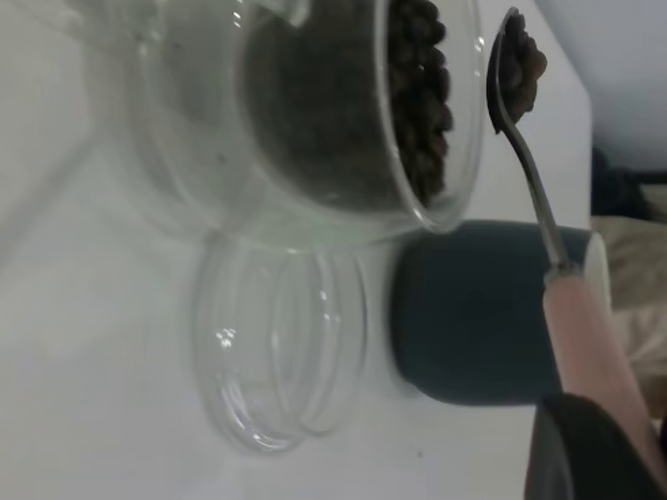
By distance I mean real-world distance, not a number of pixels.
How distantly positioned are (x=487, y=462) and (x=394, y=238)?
0.21m

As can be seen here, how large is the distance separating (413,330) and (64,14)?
0.748ft

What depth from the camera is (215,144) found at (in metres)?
0.26

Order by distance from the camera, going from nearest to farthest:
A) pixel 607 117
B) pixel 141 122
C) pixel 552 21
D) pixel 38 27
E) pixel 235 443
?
pixel 38 27 < pixel 141 122 < pixel 235 443 < pixel 552 21 < pixel 607 117

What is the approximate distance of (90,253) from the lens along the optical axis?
217mm

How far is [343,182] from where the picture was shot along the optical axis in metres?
0.23

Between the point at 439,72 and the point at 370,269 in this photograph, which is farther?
the point at 370,269

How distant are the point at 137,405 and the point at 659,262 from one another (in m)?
1.22

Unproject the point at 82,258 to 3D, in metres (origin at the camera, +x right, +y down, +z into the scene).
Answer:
(-0.065, 0.002, 0.214)

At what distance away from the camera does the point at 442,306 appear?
1.251ft

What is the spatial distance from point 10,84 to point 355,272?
0.629 feet

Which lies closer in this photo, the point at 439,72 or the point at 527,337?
the point at 439,72

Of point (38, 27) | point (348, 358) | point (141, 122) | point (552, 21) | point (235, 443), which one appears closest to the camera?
point (38, 27)

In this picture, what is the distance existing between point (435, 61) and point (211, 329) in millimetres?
107

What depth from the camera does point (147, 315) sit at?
0.24m

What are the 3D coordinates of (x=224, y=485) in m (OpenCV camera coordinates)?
(-0.036, 0.078, 0.272)

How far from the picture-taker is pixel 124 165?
22.9 cm

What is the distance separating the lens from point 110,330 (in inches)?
8.80

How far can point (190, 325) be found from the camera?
25.5 centimetres

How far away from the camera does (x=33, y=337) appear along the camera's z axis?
20.0 centimetres

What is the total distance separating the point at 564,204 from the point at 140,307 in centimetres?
61.7

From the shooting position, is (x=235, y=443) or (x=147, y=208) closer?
(x=147, y=208)

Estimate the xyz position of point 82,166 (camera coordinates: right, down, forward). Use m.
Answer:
(-0.065, -0.022, 0.215)
